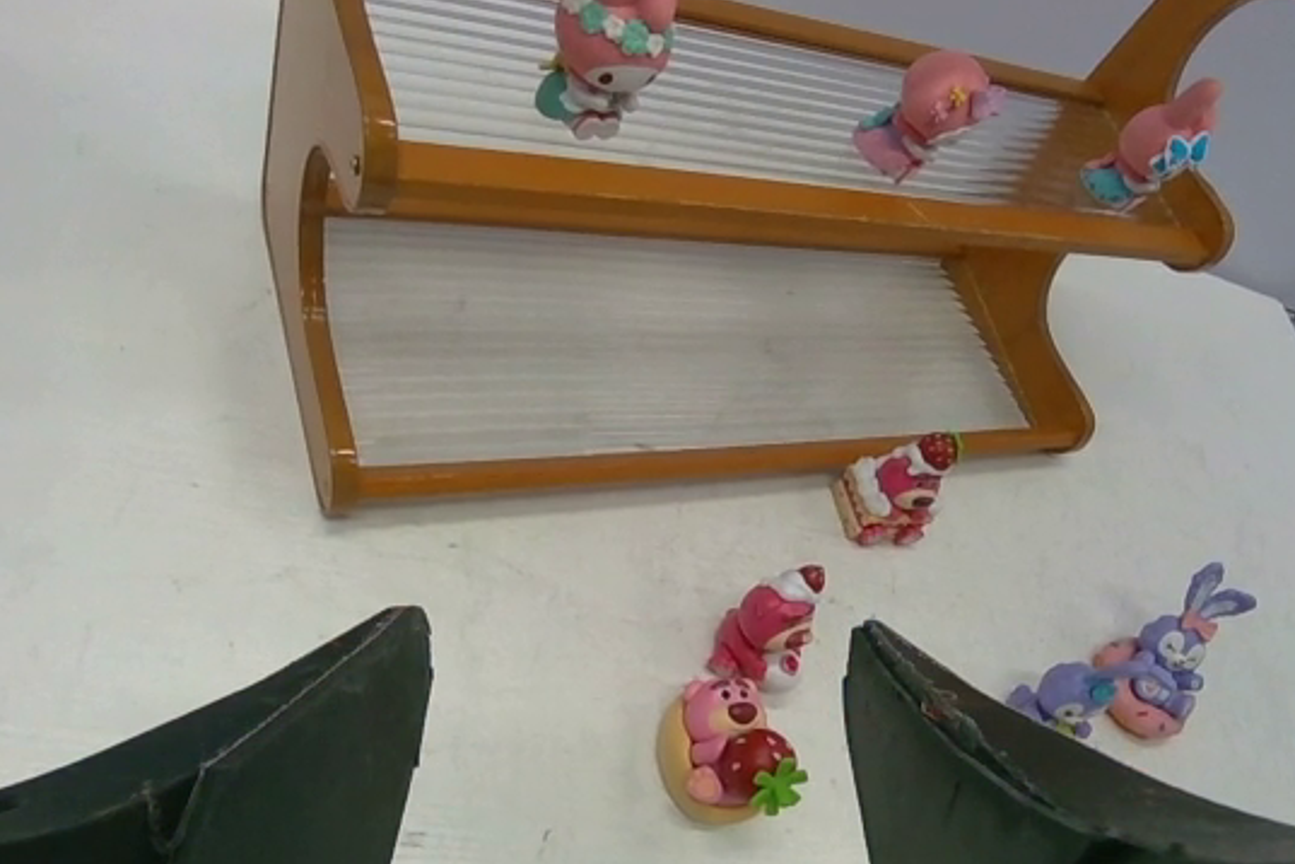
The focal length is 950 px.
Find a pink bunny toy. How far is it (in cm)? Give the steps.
Pixel: (613, 22)
Edges: (555, 24), (668, 51)
Span in the image = sqrt((668 - 555)^2 + (51 - 24)^2) = 116 px
True span: about 4.0 cm
Distance from the camera = focal length * true span / span in the image = 950 * 4.0 / 116 = 32.8 cm
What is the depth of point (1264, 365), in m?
0.860
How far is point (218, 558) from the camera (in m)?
0.382
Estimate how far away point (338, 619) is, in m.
0.391
